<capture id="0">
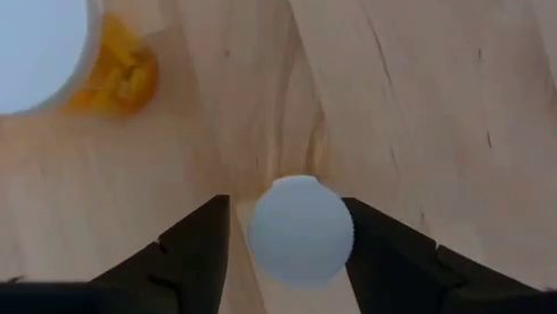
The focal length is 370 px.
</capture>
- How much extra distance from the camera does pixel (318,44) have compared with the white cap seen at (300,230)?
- 67 mm
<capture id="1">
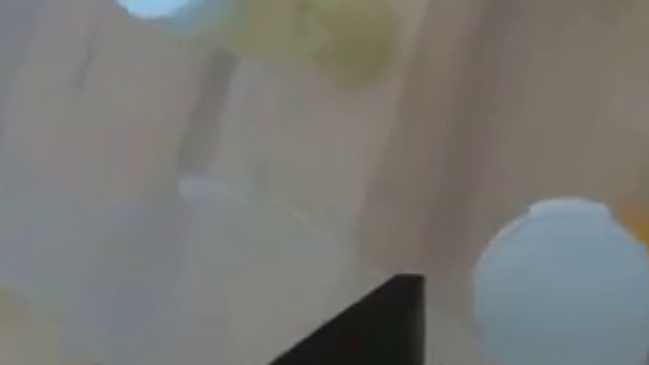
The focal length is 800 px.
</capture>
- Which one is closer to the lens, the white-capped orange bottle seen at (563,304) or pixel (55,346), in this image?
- the white-capped orange bottle seen at (563,304)
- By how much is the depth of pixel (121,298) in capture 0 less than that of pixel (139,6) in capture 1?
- 104 mm
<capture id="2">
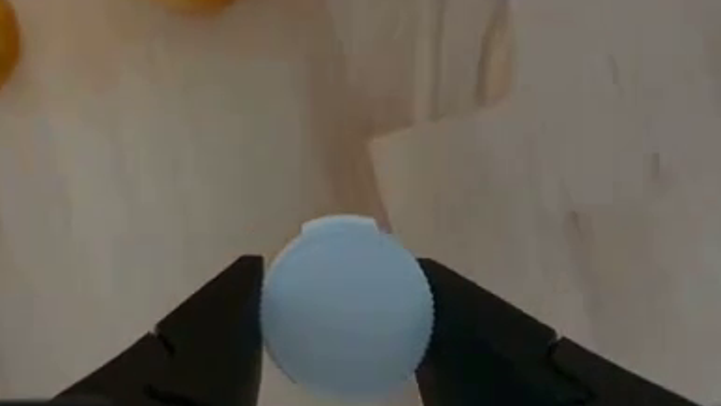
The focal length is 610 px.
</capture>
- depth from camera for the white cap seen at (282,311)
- 92 mm
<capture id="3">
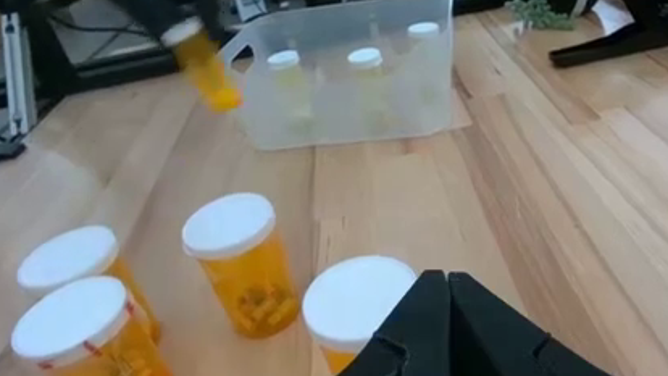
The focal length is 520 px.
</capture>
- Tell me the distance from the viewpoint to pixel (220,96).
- 395 mm
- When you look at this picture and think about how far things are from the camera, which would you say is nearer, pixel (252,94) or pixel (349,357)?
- pixel (349,357)
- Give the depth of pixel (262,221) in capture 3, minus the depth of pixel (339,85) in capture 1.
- 63 mm
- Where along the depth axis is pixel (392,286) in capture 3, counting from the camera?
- 198 mm
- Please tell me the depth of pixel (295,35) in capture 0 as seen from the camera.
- 155 mm
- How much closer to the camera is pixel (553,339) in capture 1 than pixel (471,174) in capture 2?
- 72 mm
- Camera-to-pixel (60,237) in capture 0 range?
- 153 mm
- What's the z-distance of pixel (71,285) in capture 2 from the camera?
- 185 mm
